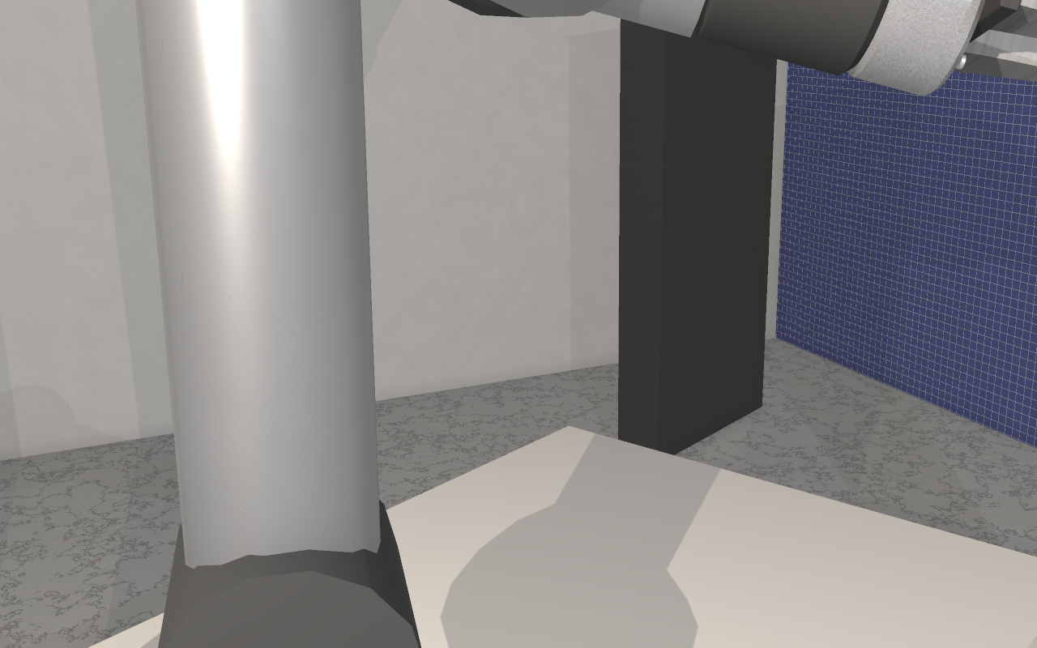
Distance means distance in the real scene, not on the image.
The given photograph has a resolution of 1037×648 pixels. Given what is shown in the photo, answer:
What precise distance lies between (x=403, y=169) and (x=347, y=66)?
3.29 m

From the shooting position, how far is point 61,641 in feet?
7.70

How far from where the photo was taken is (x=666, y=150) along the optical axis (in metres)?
2.94

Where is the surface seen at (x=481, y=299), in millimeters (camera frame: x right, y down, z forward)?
(-123, -82, 3786)

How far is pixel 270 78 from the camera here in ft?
1.00

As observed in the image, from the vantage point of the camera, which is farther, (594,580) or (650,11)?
(594,580)

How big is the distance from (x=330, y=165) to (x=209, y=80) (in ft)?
0.13

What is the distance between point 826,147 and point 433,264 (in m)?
1.41

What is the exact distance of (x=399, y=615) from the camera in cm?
34.1

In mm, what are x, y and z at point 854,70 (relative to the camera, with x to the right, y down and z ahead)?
(118, -89, 401)

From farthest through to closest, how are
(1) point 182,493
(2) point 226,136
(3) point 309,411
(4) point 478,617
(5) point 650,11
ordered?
(4) point 478,617 > (5) point 650,11 > (1) point 182,493 > (3) point 309,411 > (2) point 226,136

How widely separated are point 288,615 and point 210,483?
0.149ft

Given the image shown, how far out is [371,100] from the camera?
11.391 ft

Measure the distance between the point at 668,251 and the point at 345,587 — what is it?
274.7 cm

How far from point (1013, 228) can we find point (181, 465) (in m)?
3.24

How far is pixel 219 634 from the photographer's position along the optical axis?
0.33 meters

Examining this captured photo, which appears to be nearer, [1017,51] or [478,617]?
[1017,51]

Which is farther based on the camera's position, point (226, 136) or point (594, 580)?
point (594, 580)

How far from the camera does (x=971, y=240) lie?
3.36m

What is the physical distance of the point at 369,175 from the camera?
352.8 centimetres

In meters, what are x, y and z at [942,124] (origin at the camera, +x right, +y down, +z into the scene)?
(1.269, -0.598, 3.406)

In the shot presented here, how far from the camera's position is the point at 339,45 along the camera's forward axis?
0.32 meters

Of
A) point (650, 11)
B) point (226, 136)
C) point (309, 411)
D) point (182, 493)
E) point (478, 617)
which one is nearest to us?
point (226, 136)
